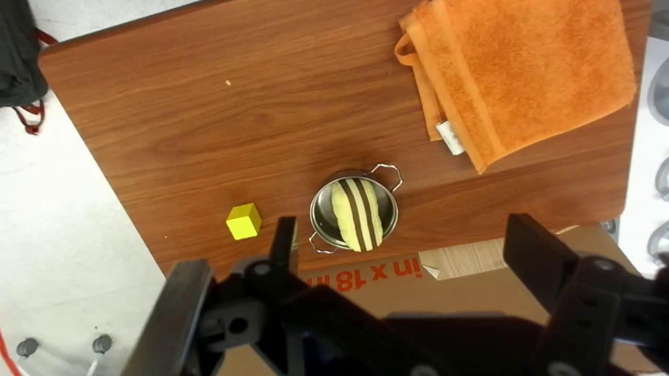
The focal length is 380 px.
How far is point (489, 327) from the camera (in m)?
0.092
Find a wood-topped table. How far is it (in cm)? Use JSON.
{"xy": [251, 130], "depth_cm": 42.5}
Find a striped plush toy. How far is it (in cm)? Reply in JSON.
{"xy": [357, 215], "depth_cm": 40.7}
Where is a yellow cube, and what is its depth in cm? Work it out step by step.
Position in the image: (244, 221)
Endpoints: (226, 225), (260, 218)
Apparent size = √((260 − 226)² + (225 − 218)²) = 35 px
Real size ≈ 4.1 cm
Distance = focal length × real size / apparent size = 380 × 4.1 / 35 = 44.5 cm
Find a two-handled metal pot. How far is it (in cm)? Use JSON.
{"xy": [322, 207], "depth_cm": 46.3}
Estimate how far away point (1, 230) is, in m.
1.395
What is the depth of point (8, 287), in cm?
154.1
